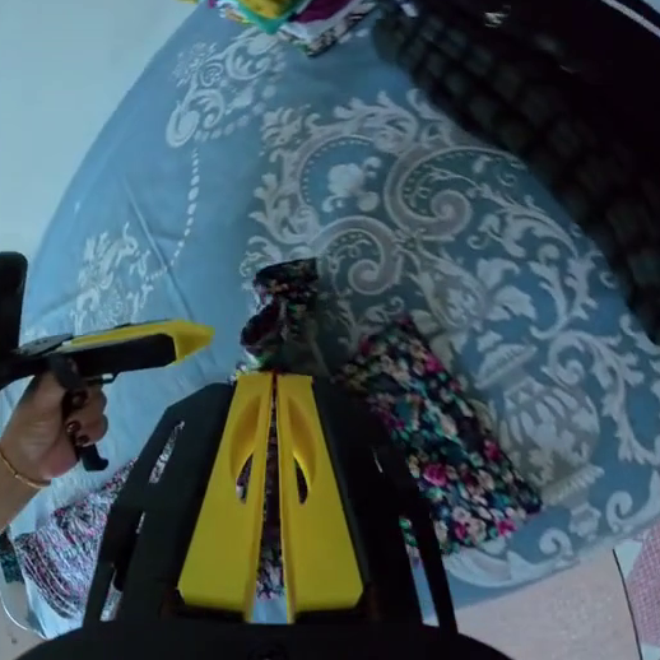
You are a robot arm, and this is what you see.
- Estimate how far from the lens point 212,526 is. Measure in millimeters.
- Close to 62 millimeters.
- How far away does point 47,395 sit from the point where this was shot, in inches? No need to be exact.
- About 7 inches from the camera.
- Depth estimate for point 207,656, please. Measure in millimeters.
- I'd say 35 millimeters.
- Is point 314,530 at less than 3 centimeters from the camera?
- No
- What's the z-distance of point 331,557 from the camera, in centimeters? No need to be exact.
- Estimated at 6 centimeters.
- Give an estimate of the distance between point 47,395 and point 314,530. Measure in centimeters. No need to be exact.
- Roughly 23 centimeters.
